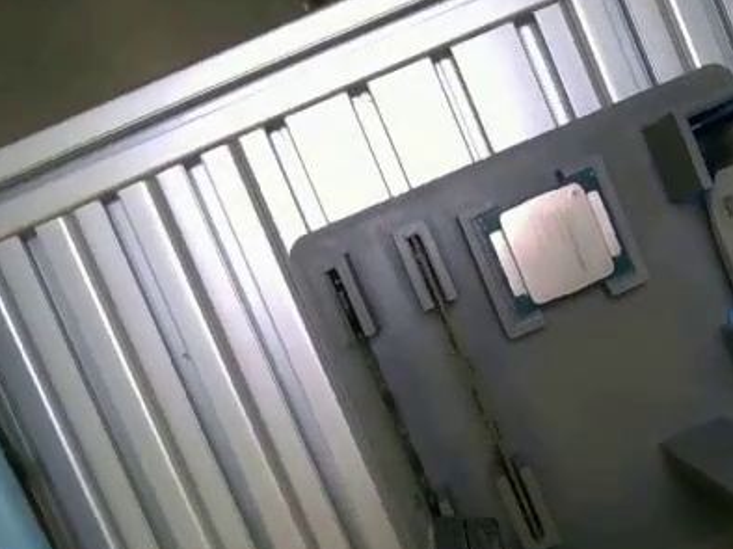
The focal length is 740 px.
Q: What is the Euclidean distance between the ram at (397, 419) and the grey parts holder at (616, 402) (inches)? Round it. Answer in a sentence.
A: The direct distance between the ram at (397, 419) and the grey parts holder at (616, 402) works out to 4 inches.
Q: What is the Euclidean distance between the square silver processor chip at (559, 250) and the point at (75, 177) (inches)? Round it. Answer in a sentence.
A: The direct distance between the square silver processor chip at (559, 250) and the point at (75, 177) works out to 8 inches.
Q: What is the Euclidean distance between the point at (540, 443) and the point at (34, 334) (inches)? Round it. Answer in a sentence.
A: The direct distance between the point at (540, 443) and the point at (34, 334) works out to 9 inches.
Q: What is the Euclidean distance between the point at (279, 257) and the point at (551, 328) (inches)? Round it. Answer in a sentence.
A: The direct distance between the point at (279, 257) and the point at (551, 328) works out to 5 inches.
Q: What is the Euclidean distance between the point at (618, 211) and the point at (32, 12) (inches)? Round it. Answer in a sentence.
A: The direct distance between the point at (618, 211) and the point at (32, 12) works out to 45 inches.
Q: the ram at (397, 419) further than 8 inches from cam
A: Yes.
